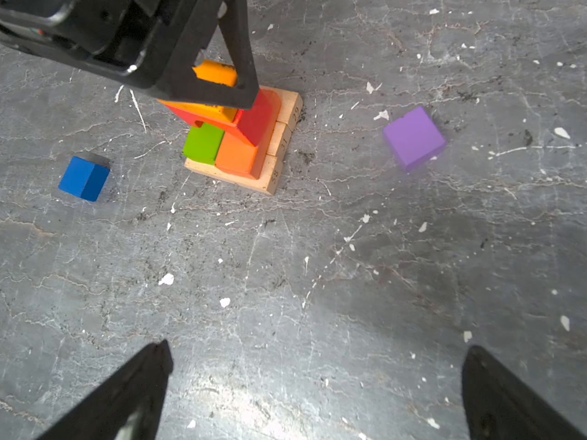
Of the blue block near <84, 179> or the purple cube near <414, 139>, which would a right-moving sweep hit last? the purple cube
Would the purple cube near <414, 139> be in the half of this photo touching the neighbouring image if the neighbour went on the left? no
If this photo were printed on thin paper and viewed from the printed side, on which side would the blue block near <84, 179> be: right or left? left
